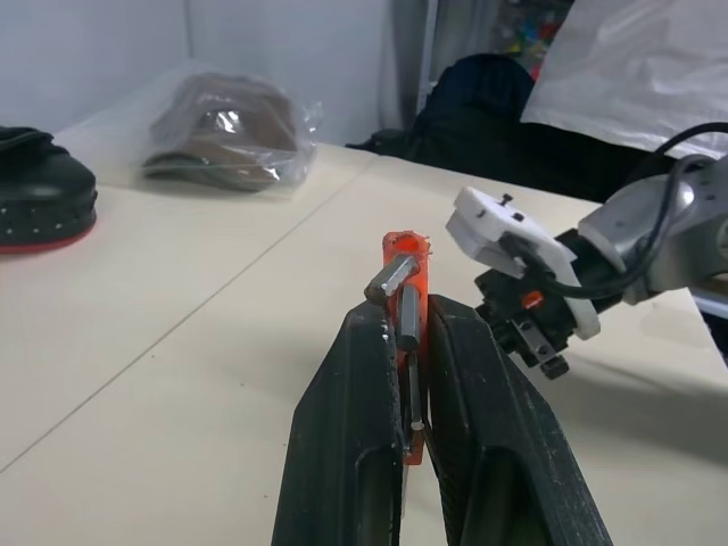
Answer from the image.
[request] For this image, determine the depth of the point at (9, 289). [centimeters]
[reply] Roughly 33.3 cm.
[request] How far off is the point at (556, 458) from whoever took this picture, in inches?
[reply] Somewhere near 2.4 in.
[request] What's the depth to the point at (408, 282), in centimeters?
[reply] I'd estimate 9.1 cm.
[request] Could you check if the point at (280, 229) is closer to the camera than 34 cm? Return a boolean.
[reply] false
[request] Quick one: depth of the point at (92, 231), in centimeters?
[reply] Around 41.8 cm.
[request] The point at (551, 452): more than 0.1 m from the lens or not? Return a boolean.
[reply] false
